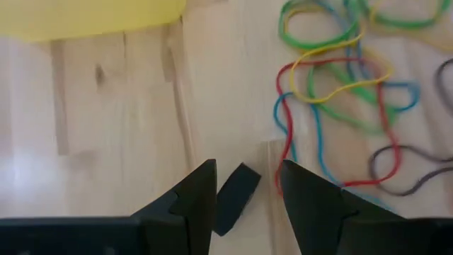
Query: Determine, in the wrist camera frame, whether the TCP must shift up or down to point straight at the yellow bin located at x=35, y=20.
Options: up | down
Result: up
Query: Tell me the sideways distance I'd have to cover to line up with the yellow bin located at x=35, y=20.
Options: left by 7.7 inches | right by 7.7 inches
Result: left by 7.7 inches
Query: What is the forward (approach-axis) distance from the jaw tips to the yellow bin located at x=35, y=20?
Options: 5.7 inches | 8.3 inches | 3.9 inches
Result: 5.7 inches
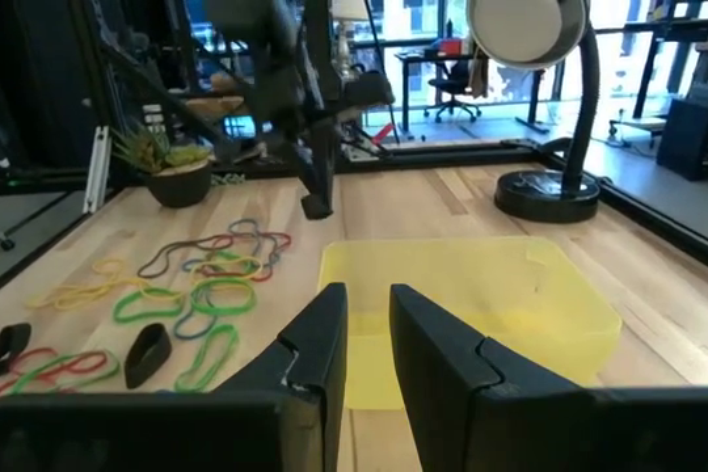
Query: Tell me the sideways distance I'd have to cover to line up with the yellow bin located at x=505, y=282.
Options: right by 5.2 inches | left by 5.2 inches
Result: right by 5.2 inches
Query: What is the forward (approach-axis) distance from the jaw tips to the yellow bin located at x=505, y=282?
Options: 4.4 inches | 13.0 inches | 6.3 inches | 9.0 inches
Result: 9.0 inches
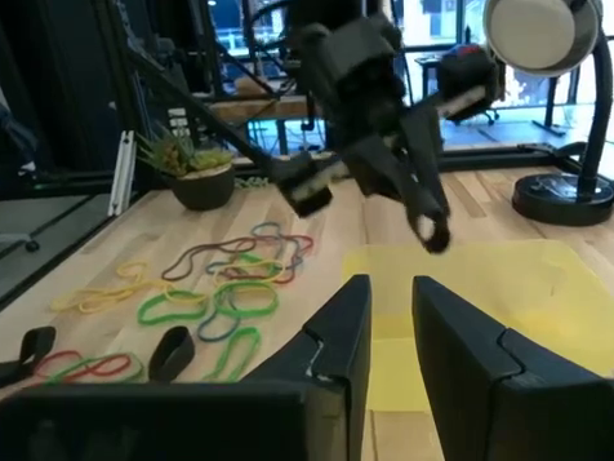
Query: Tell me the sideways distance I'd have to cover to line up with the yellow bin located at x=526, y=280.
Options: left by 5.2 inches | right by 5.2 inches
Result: right by 5.2 inches
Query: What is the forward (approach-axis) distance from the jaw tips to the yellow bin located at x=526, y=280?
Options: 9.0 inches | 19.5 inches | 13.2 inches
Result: 9.0 inches
